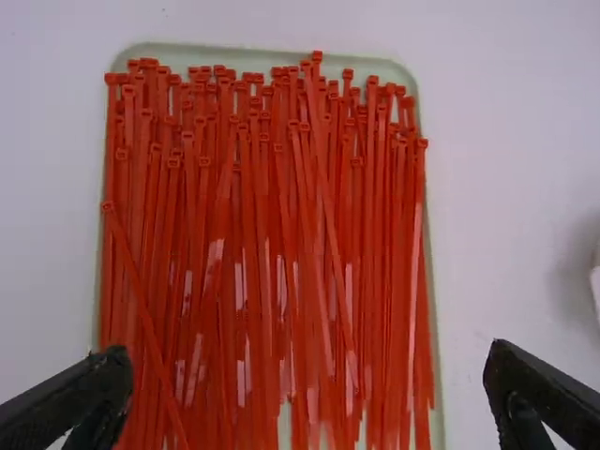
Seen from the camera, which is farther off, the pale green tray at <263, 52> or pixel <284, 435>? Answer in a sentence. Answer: The pale green tray at <263, 52> is deeper.
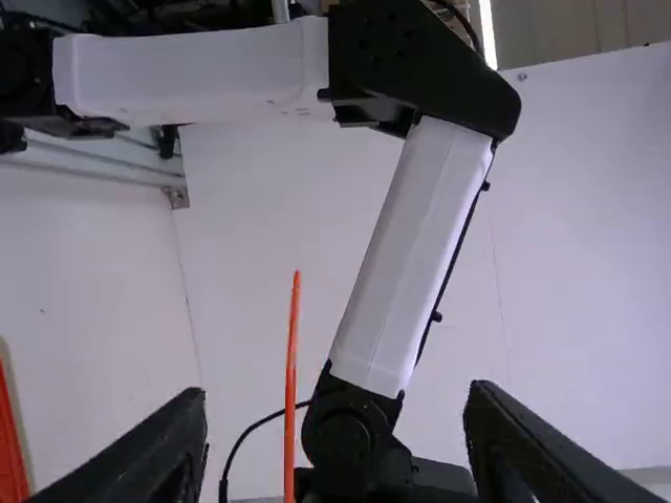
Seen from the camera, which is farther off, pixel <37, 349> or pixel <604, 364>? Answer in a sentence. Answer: Pixel <604, 364> is deeper.
